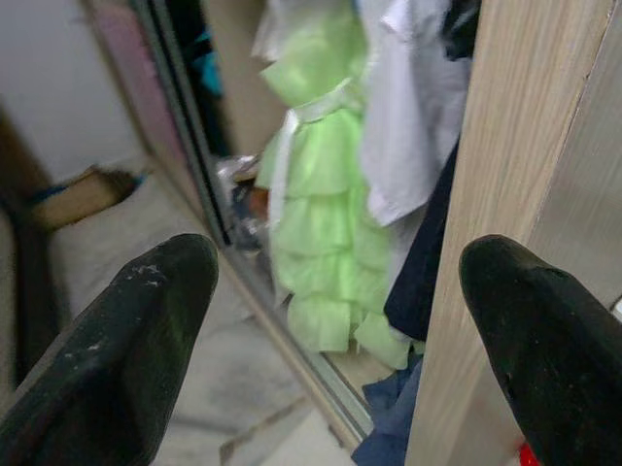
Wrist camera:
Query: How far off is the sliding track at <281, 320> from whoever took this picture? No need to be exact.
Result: 38in.
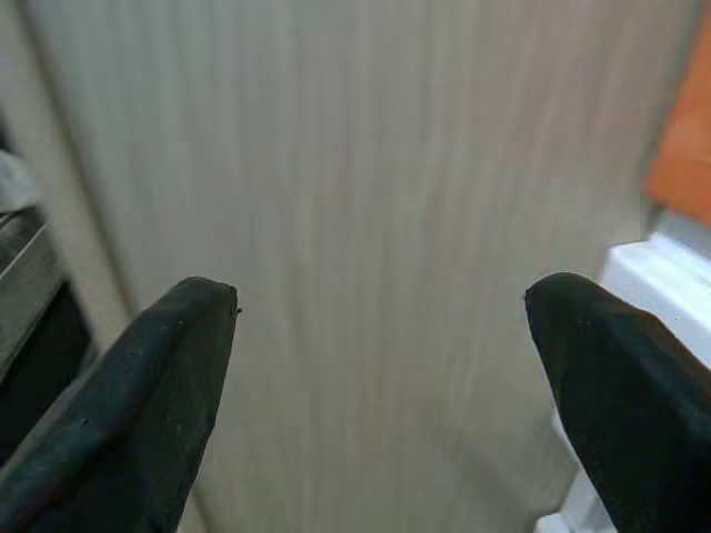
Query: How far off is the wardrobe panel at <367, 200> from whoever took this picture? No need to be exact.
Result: 7in.
